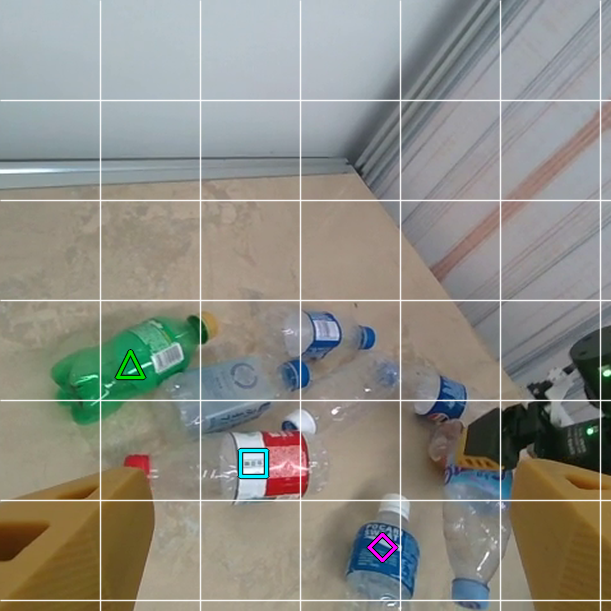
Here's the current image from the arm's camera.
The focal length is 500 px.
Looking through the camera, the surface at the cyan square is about 42.2 cm away.
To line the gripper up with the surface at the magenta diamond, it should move 5.1 cm right and 32.3 cm down.
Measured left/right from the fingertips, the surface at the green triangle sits 16.8 cm left.
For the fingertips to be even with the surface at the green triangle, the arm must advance 28.9 cm.
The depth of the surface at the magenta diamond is 44.7 cm.
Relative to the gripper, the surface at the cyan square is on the left.
